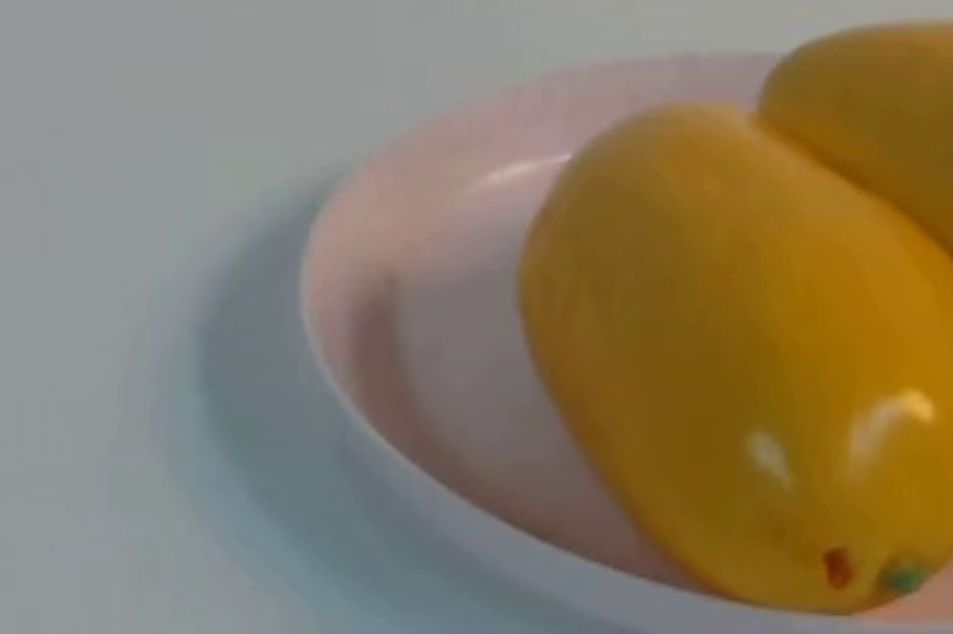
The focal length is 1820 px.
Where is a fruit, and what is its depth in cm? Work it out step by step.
Pixel: (771, 362)
Edges: (619, 501), (904, 216)
Span in the image = sqrt((904 - 619)**2 + (501 - 216)**2) = 403 px
True span ~ 6.2 cm
Depth = focal length * true span / span in the image = 1820 * 6.2 / 403 = 28.0 cm
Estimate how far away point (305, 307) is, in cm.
33.2
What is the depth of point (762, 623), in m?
0.271
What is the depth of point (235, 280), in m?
0.372
